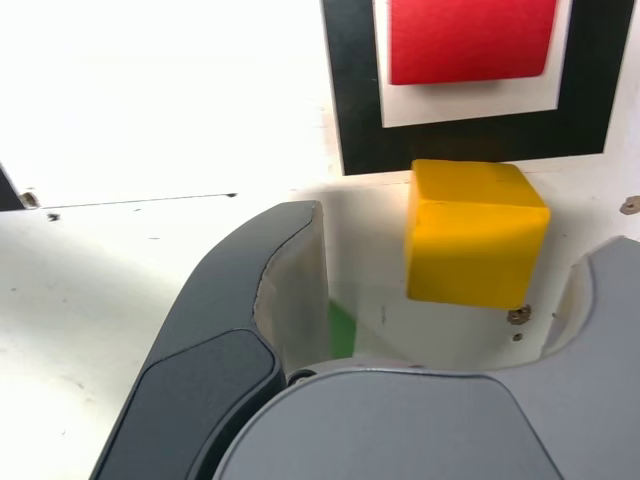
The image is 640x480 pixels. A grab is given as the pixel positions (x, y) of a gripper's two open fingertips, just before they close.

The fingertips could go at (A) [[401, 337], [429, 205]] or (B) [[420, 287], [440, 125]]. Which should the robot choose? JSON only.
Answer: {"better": "B", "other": "finger_hits_object"}

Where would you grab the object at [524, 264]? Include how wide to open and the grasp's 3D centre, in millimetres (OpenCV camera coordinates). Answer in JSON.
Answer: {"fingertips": [[405, 300], [514, 98]], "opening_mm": 89, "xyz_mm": [51, -10, 148]}

